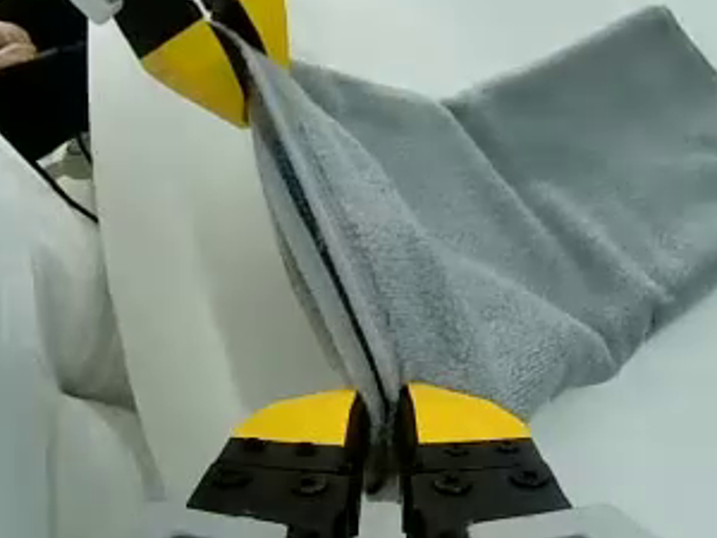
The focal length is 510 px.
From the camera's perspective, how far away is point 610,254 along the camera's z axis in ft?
0.773

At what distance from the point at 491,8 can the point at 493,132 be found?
5.20 inches

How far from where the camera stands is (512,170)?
26.8 centimetres

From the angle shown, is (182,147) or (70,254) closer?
(70,254)

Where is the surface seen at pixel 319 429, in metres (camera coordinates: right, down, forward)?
(-0.008, 0.032, 0.096)

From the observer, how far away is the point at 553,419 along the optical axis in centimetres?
22.8

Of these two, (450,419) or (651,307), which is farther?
(651,307)

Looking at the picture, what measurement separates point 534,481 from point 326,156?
0.113m

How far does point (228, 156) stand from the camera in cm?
31.4

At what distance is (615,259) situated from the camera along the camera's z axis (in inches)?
9.23

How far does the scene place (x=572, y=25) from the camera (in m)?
0.320

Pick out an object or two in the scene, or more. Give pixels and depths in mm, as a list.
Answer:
- towel (579,214): 251 mm

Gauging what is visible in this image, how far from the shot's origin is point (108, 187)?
0.319 metres

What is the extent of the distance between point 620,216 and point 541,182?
49 mm

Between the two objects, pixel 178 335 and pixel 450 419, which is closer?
pixel 450 419

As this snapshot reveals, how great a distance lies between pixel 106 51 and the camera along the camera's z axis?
0.379 m

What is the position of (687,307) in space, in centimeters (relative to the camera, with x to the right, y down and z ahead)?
(17.7, 3.0, 23.5)

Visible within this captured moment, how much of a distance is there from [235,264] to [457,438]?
213 millimetres
